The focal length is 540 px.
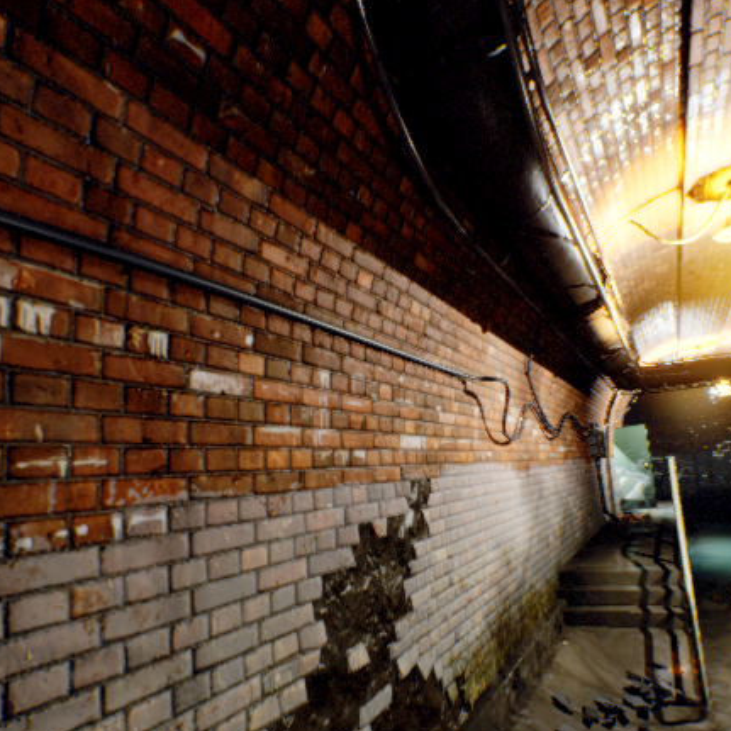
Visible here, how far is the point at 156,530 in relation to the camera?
168 centimetres

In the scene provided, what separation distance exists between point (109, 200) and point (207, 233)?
369 millimetres

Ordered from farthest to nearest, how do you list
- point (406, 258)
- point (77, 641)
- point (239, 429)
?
point (406, 258) → point (239, 429) → point (77, 641)

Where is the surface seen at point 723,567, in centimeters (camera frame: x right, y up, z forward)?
(705, -398, 990)

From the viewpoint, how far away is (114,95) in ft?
5.49

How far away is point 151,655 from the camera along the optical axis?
5.20 ft

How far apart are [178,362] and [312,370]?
751 mm

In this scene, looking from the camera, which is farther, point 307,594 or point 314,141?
point 314,141

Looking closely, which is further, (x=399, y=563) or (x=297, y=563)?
(x=399, y=563)

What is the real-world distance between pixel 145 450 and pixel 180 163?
936mm

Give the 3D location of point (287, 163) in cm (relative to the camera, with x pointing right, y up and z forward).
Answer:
(-30, 79, 229)

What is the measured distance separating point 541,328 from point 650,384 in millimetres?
5565

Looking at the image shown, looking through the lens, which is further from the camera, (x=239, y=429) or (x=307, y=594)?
(x=307, y=594)

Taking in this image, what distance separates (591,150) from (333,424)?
122 inches

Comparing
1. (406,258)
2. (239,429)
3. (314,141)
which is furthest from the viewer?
(406,258)

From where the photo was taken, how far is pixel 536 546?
18.5ft

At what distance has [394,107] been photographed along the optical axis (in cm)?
233

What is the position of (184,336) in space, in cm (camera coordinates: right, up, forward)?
(-60, 9, 188)

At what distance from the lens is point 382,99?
8.53ft

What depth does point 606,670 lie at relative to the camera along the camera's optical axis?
4873 millimetres

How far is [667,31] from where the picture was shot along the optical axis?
3.39m

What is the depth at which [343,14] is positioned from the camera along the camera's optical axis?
224 centimetres

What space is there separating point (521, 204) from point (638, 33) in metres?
1.58
